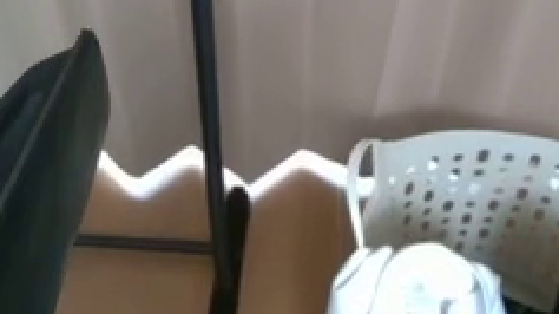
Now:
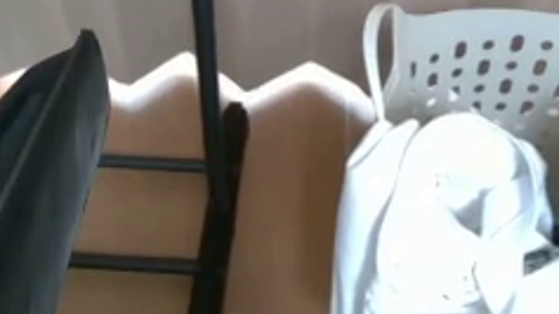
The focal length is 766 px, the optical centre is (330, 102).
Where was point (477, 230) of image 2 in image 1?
out of view
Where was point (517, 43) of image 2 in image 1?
[483, 155]
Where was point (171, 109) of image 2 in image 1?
[179, 196]
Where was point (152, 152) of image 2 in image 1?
[162, 235]
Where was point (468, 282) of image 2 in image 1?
out of view
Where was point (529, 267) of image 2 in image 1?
out of view
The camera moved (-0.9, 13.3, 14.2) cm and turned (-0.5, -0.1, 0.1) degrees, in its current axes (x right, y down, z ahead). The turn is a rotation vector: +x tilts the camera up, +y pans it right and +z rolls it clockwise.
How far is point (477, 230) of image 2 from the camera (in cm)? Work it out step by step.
Same point in image 1: out of view, so can't triangulate
Estimated depth: about 65.1 cm
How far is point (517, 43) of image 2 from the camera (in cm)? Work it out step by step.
Same point in image 1: (483, 155)
Lens distortion: small
Without the rotation = (483, 155) rotated by (0.5, 0.1, -0.1) degrees = (484, 148)
Shift in y = 148 - 43 = 105 px
Pixels from centre = 148 - 102 = 46 px
Depth = (focal length * move down - pixels from centre * move ahead) / shift = (766 * 13.3 - 46 * 14.2) / 105 = (10187.8 - 653.2) / 105 = 9534.6 / 105 = 90.8 cm
